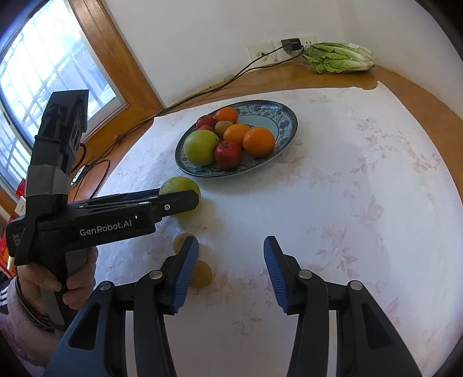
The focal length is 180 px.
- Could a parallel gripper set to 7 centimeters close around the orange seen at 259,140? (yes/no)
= yes
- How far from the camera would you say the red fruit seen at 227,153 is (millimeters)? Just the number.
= 186
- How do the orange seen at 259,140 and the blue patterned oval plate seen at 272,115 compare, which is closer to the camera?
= orange
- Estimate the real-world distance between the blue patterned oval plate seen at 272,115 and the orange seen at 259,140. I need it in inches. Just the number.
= 3.8
